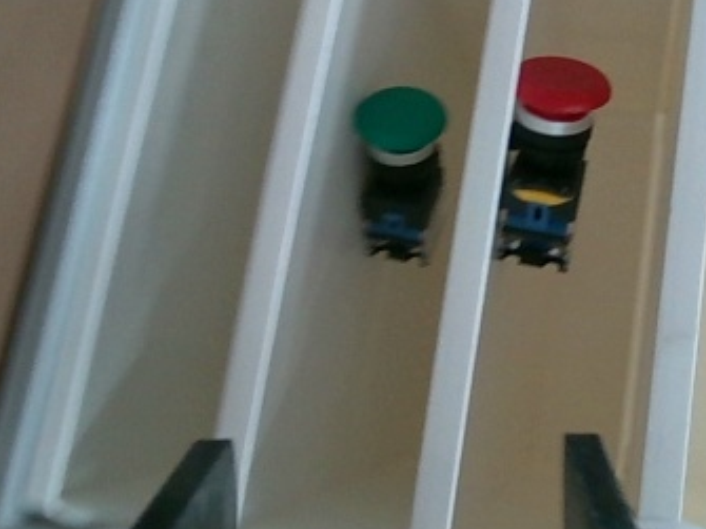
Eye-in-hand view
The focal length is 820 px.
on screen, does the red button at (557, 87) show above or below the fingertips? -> Above.
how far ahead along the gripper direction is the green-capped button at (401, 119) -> Around 17.8 centimetres.
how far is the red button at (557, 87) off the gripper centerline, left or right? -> Right by 4.8 centimetres.
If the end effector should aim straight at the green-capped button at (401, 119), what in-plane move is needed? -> Left by 1.1 centimetres, then up by 6.6 centimetres.
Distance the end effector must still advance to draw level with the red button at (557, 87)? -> Around 14.0 centimetres.
